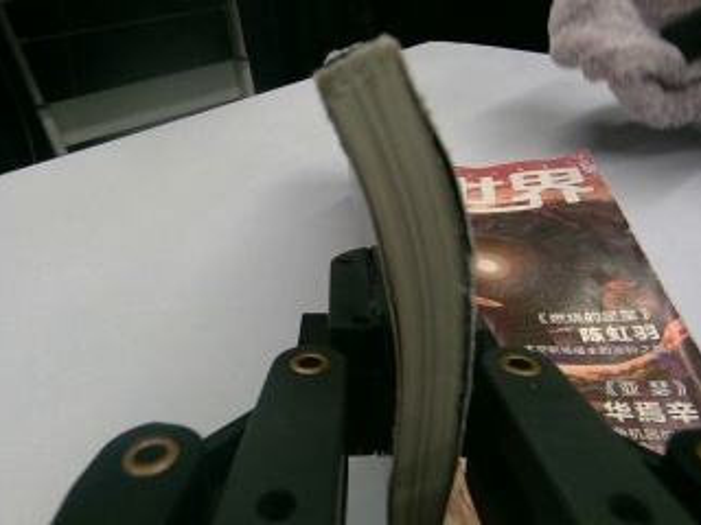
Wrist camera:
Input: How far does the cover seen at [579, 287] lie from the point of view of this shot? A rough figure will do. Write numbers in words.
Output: one hundred ninety-eight millimetres
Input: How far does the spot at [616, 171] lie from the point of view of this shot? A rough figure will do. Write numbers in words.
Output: two hundred ninety-eight millimetres
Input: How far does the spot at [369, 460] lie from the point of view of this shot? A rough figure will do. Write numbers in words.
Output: one hundred forty-three millimetres
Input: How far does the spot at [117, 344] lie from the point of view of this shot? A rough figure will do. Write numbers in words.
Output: two hundred millimetres
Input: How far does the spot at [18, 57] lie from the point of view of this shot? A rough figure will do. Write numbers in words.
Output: one thousand three hundred ninety-eight millimetres
